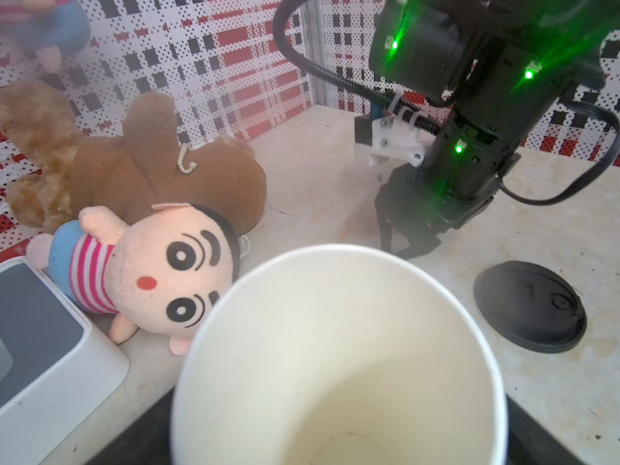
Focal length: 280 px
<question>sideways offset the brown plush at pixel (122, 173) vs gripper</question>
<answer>left 21.8 cm</answer>
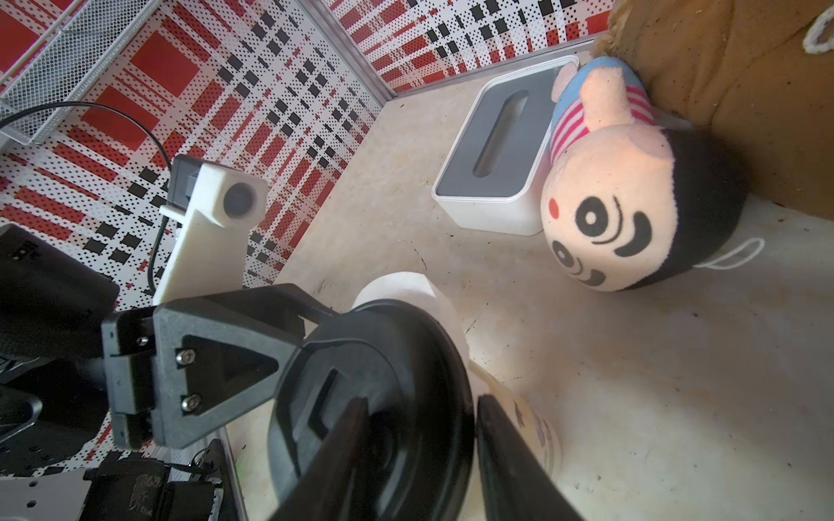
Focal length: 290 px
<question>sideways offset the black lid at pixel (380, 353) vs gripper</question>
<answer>left 1.4 cm</answer>
